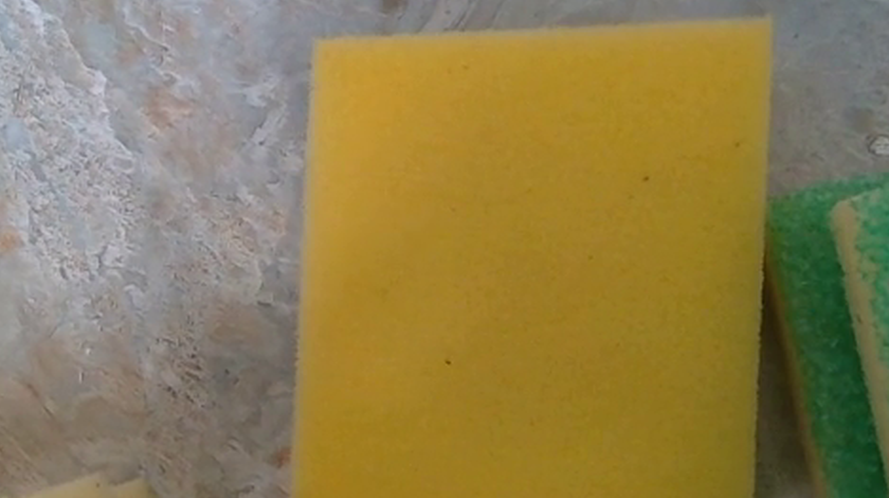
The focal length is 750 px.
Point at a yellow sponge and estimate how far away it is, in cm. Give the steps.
Location: (531, 307)
Edges: (301, 298), (759, 319)
Apparent span = √((759 - 301)² + (319 - 298)²) = 458 px
True span ≈ 7.0 cm
Distance = focal length · true span / apparent span = 750 · 7.0 / 458 = 11.5 cm
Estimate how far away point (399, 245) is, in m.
0.116
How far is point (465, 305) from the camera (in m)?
0.113
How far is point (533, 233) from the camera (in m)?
0.110
